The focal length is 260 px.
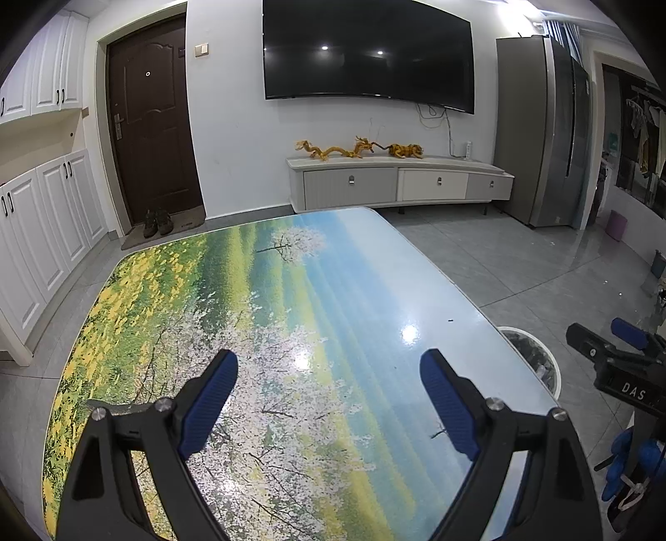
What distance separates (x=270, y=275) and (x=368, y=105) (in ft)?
5.186

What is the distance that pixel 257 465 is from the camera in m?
0.155

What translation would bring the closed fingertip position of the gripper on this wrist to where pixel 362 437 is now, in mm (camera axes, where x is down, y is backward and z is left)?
(90, -45, -26)

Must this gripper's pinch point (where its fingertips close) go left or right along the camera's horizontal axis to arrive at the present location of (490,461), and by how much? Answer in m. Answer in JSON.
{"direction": "right", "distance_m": 0.040}

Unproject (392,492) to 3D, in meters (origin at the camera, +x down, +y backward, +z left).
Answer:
(0.155, -0.135, -0.046)

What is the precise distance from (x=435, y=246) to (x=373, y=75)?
115.3cm

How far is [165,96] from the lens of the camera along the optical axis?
54.78 inches

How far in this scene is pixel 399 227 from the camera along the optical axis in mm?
1547

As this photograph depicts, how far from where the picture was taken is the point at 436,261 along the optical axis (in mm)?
1232

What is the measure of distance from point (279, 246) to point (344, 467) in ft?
1.145

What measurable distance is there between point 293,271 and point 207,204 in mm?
1509

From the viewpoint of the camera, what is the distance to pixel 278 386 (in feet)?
0.712

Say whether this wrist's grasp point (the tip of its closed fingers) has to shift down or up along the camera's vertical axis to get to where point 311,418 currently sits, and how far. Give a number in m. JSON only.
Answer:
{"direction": "down", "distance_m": 0.081}

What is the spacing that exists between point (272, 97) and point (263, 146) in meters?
0.334

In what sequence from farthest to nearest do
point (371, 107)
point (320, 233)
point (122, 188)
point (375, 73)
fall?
point (122, 188) → point (371, 107) → point (375, 73) → point (320, 233)

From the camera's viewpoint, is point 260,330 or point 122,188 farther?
point 122,188

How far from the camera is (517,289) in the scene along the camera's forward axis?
1.022 metres

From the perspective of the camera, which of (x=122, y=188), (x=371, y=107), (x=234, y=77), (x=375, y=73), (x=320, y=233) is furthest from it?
(x=122, y=188)

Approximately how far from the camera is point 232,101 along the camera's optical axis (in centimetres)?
119.0

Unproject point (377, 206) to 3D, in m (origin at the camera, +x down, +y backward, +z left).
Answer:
(-0.464, -1.538, -0.297)

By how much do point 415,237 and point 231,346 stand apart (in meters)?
1.374

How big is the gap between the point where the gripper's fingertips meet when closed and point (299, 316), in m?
0.165

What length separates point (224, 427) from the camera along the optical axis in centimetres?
18.0

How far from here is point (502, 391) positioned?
191mm

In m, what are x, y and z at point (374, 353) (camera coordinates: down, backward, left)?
(0.073, -0.245, -0.044)

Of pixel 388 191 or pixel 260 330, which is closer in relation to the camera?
pixel 260 330

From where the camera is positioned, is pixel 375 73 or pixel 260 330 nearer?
pixel 260 330
